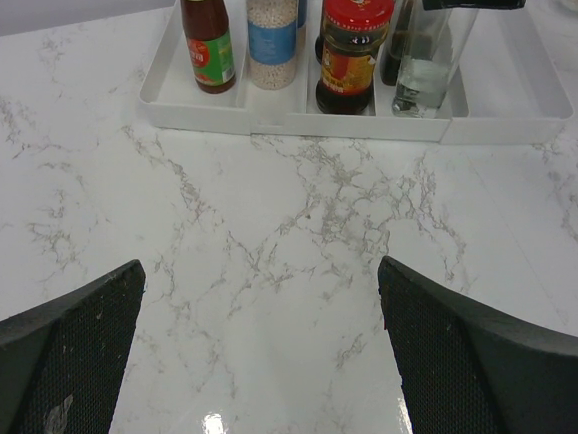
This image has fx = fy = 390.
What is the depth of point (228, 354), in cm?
36.2
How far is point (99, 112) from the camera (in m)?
0.508
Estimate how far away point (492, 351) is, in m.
0.072
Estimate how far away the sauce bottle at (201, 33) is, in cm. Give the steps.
Physical span ≈ 5.1 cm
Edges: (185, 35), (229, 30)
Span in the image = √((229 - 185)² + (35 - 30)²) = 44 px
Depth = focal length · physical span / span in the image = 390 · 5.1 / 44 = 45.2 cm
